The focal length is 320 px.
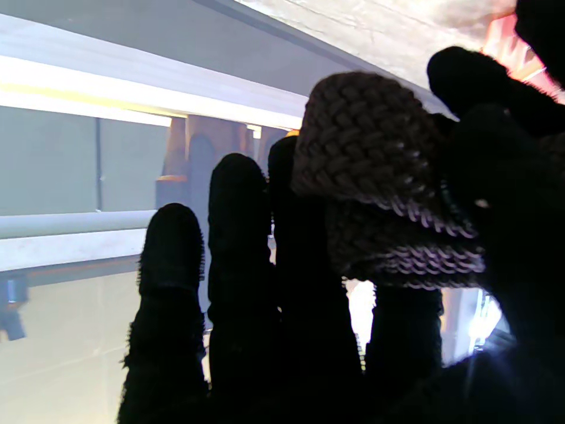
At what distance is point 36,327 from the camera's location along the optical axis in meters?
0.294

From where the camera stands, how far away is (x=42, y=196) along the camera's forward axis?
28.7cm

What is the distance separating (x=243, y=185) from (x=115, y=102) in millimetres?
270

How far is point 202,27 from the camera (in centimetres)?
35.9

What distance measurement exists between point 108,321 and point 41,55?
0.795 ft

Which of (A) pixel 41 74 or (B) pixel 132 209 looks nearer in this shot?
(A) pixel 41 74

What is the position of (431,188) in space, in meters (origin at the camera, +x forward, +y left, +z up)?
(0.074, -0.036, 0.006)

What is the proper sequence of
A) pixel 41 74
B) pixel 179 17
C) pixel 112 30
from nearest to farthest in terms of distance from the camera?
pixel 41 74
pixel 112 30
pixel 179 17

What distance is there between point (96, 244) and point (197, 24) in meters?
0.251

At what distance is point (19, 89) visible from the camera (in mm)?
270

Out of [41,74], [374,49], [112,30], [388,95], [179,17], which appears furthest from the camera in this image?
[374,49]

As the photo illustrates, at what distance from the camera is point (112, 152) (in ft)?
1.036

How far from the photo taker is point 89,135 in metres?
0.303

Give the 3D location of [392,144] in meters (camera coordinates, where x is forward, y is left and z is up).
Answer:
(0.074, -0.026, 0.016)

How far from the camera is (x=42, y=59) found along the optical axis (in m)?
0.277

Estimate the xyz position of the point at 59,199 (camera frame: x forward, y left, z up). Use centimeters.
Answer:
(29.5, 19.3, 1.1)

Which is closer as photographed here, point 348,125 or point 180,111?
point 348,125

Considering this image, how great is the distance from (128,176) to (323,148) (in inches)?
11.58

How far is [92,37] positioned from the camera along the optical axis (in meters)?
0.297

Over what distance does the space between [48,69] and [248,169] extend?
272mm

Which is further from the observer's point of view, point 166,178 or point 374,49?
point 374,49

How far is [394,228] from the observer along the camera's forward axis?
82 mm

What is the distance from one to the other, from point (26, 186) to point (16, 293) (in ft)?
0.293
